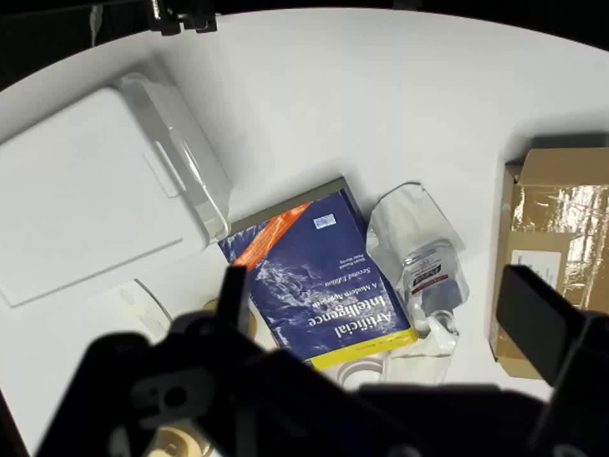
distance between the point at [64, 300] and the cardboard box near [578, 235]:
62.8 centimeters
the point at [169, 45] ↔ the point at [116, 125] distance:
14.0 centimeters
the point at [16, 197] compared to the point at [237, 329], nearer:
the point at [237, 329]
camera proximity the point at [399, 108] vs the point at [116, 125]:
the point at [116, 125]
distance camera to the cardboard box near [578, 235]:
53.8 centimeters
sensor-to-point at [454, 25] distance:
51.3 centimeters
